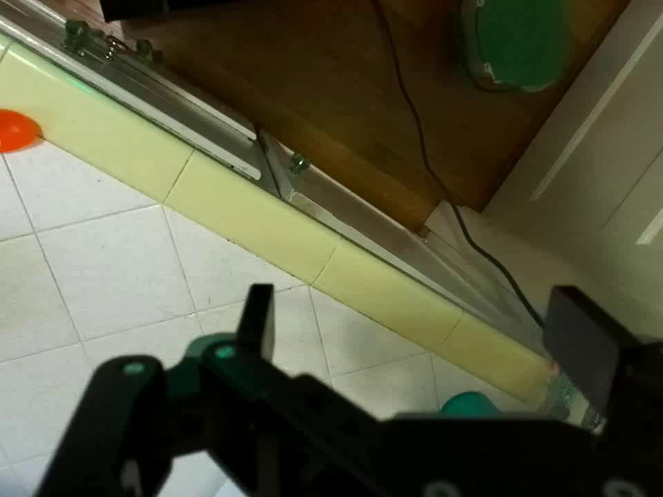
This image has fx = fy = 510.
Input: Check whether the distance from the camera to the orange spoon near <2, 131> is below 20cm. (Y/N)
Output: N.
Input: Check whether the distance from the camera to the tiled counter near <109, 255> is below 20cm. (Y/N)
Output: N.
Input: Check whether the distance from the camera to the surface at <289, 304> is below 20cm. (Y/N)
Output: N.
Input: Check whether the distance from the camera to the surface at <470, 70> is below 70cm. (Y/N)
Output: N.
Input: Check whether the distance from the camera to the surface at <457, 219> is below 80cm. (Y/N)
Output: N.
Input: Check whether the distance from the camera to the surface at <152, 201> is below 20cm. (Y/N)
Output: N.
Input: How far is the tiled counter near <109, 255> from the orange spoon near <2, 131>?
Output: Straight line: 12.5cm.
